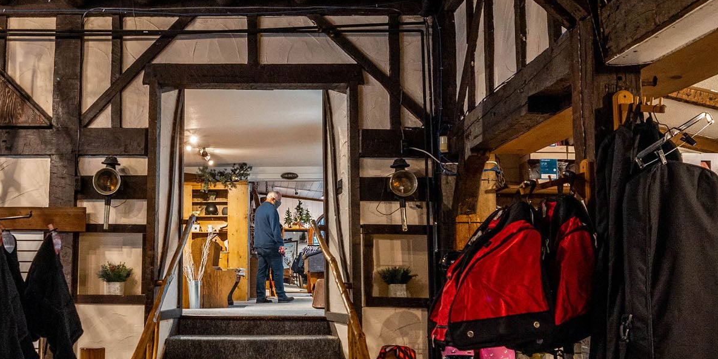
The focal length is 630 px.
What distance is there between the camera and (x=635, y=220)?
7.03ft

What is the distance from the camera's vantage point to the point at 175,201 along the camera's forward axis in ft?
20.3

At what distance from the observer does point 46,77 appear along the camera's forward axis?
543 cm

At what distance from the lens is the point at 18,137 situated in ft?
17.2

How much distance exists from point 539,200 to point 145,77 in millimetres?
3470

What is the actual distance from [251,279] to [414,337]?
662 centimetres

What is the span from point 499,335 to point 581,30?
1.43 m

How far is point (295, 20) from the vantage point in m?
5.88

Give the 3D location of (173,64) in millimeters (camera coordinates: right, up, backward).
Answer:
(-1679, 1004, -5530)

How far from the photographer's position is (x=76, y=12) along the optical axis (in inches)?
216

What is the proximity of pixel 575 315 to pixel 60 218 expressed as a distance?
13.8 feet

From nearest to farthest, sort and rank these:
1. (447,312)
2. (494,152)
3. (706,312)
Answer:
(706,312)
(447,312)
(494,152)

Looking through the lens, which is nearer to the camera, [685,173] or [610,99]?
[685,173]

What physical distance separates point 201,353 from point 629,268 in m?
4.08

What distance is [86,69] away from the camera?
5517 mm

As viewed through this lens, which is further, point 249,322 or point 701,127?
point 249,322

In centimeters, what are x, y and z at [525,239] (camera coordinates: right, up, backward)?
(56, -23, -239)

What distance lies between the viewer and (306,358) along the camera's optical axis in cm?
540

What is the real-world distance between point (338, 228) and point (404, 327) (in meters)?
1.16

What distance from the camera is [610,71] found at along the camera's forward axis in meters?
2.91

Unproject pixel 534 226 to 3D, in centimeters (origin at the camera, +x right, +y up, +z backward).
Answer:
(61, -19, -247)

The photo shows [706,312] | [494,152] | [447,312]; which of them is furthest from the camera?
[494,152]
